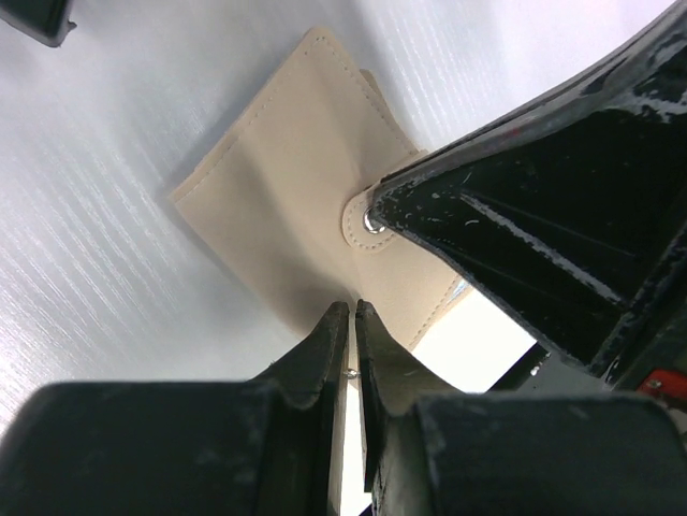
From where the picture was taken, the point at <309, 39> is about 5.3 in away.
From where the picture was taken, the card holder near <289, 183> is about 5.5 in away.
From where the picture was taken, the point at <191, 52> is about 4.9 in away.
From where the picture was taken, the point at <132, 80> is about 4.7 in away.
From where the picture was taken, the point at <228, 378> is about 5.7 in away.
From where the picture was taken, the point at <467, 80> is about 6.8 in away.
